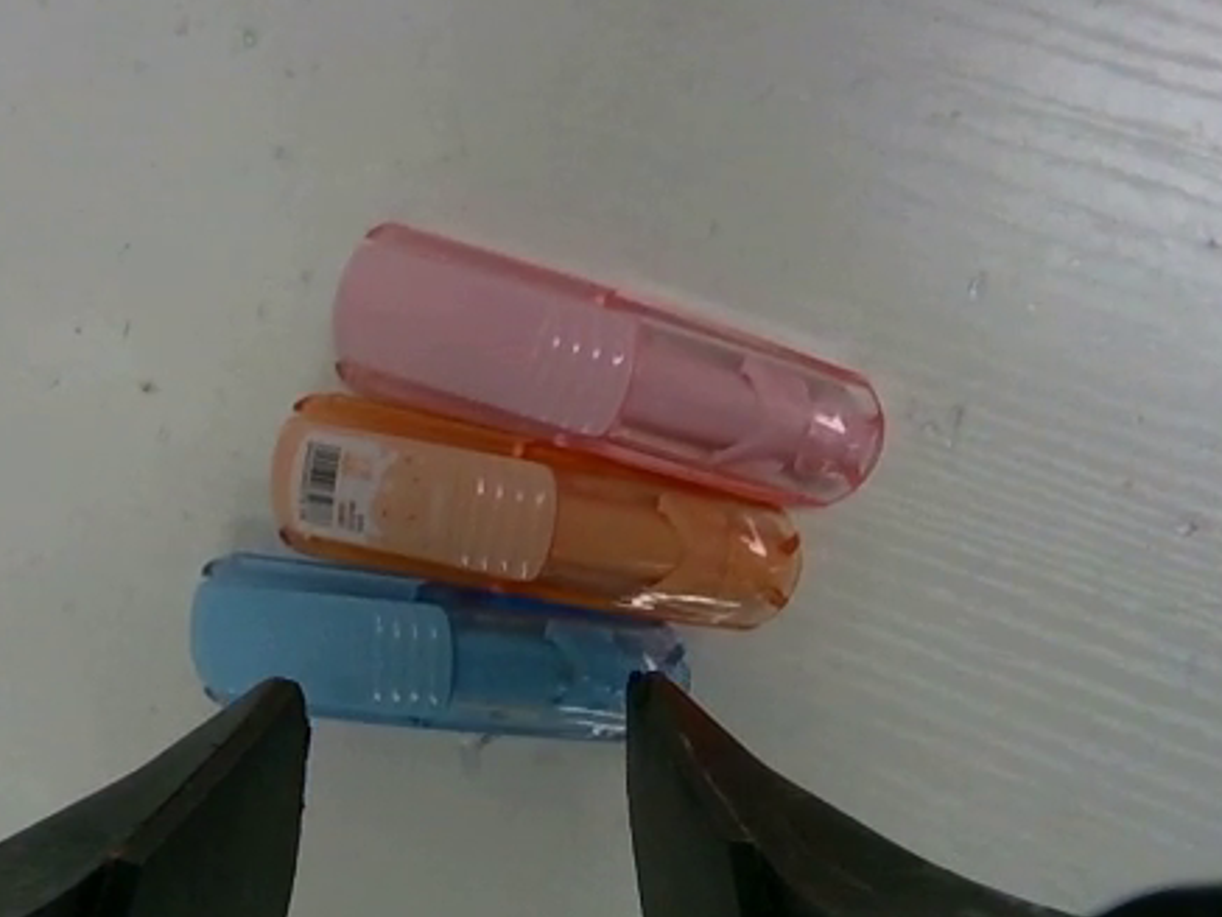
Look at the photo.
(1) If this photo were turned upside down, which would then appear lower in it: the orange tube at column 381, row 485 or the blue marker at column 381, row 647?
Solution: the orange tube
(2) A caption banner slides in from one edge of the photo. From which edge, top or bottom, must it come to cover the blue marker at column 381, row 647 before the orange tube at column 381, row 485?
Solution: bottom
